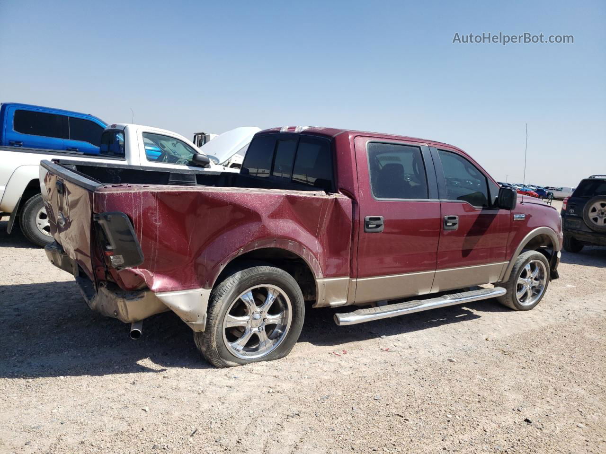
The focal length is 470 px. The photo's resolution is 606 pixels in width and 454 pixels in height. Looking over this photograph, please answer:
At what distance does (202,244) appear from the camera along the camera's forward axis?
329cm

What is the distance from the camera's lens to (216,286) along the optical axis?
3471 millimetres

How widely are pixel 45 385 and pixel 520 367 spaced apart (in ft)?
12.3

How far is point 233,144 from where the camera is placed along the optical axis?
9.02m

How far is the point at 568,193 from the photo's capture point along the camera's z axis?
42.2 m

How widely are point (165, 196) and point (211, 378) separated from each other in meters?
1.37

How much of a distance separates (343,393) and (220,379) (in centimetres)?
90

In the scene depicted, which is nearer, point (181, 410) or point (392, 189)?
point (181, 410)

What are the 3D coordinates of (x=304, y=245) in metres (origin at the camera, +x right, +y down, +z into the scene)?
(0.01, 0.15, 3.73)

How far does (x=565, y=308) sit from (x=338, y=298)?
3.67m

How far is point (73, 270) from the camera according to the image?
148 inches

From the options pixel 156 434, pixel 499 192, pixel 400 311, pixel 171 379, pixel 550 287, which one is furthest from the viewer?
pixel 550 287

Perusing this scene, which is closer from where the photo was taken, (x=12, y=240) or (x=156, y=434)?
(x=156, y=434)

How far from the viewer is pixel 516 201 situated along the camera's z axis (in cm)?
502

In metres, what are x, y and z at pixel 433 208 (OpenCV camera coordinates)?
(1.25, -0.18, 4.52)

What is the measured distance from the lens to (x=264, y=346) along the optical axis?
377 cm

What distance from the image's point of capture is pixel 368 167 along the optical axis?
4.15 meters

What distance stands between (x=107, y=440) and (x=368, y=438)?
1.51 m

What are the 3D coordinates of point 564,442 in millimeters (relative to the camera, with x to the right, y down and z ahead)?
(1655, 1370, 2979)

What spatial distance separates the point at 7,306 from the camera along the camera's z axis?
4.55m

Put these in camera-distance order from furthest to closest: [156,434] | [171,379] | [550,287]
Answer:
[550,287]
[171,379]
[156,434]

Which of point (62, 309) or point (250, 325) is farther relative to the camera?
point (62, 309)

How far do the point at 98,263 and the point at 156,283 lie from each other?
17.4 inches
